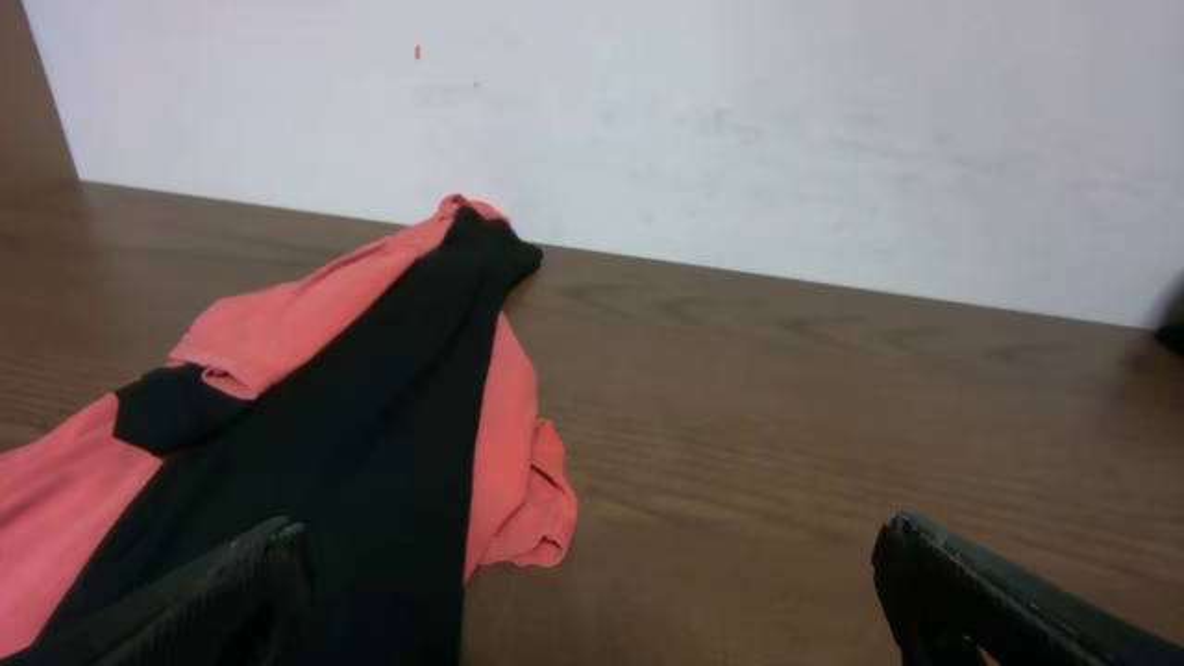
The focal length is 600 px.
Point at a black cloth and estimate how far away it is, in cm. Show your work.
Location: (343, 454)
Endpoints: (121, 391), (470, 463)
Span in the image = √((470 − 121)² + (463 − 391)²) = 356 px
Actual span ≈ 17.9 cm
Distance = focal length × actual span ÷ span in the image = 600 × 17.9 ÷ 356 = 30.2 cm
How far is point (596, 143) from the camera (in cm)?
55.7
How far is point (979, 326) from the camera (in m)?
0.583
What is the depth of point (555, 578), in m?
0.284
